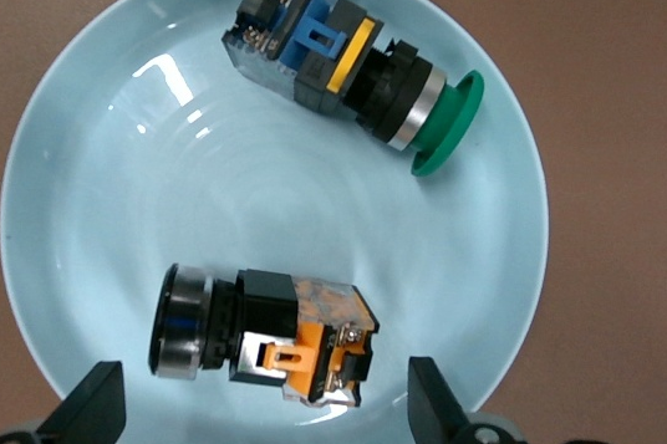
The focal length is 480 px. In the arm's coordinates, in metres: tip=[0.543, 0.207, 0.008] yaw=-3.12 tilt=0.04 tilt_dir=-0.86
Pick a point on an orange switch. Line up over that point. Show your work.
Orange switch: pixel (263, 333)
Spot straight below the gripper: (272, 348)
Offset right in the picture: about 0.001 m
Offset up in the picture: about 0.021 m
Picture right, in the arm's axes = (cos(yaw), sin(yaw)) = (cos(-3.12), sin(-3.12)) = (-1.000, -0.022)
Picture up, in the arm's axes = (-sin(yaw), cos(yaw)) = (0.022, -1.000)
Move = offset right * picture right + offset up * picture up = 0.001 * (-1.000, -0.022) + 0.021 * (0.022, -1.000) = (-0.001, -0.021) m
New position = tip + move = (0.543, 0.207) + (-0.001, -0.021) = (0.542, 0.186) m
Length of the move = sqrt((-0.001)^2 + (-0.021)^2) = 0.021 m
Lined up before moving (within 0.02 m)? 0.021 >= 0.02, so no
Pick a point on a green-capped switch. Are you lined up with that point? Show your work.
Green-capped switch: pixel (350, 77)
Spot straight below the gripper: (272, 348)
Offset right in the picture: about 0.028 m
Offset up in the picture: about 0.094 m
Picture right, in the arm's axes = (cos(yaw), sin(yaw)) = (cos(-3.12), sin(-3.12)) = (-1.000, -0.022)
Picture up, in the arm's axes = (-sin(yaw), cos(yaw)) = (0.022, -1.000)
Move = offset right * picture right + offset up * picture up = 0.028 * (-1.000, -0.022) + 0.094 * (0.022, -1.000) = (-0.026, -0.095) m
New position = tip + move = (0.543, 0.207) + (-0.026, -0.095) = (0.517, 0.112) m
Length of the move = sqrt((-0.026)^2 + (-0.095)^2) = 0.098 m
Lined up (within 0.02 m)? 0.098 >= 0.02, so no
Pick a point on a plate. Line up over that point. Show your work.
Plate: pixel (121, 207)
Spot straight below the gripper: (272, 348)
Offset right in the picture: about -0.055 m
Offset up in the picture: about 0.054 m
Picture right, in the arm's axes = (cos(yaw), sin(yaw)) = (cos(-3.12), sin(-3.12)) = (-1.000, -0.022)
Picture up, in the arm's axes = (-sin(yaw), cos(yaw)) = (0.022, -1.000)
Move = offset right * picture right + offset up * picture up = -0.055 * (-1.000, -0.022) + 0.054 * (0.022, -1.000) = (0.056, -0.053) m
New position = tip + move = (0.543, 0.207) + (0.056, -0.053) = (0.599, 0.154) m
Length of the move = sqrt(0.056^2 + (-0.053)^2) = 0.077 m
Lined up before moving (within 0.02 m)? 0.077 >= 0.02, so no
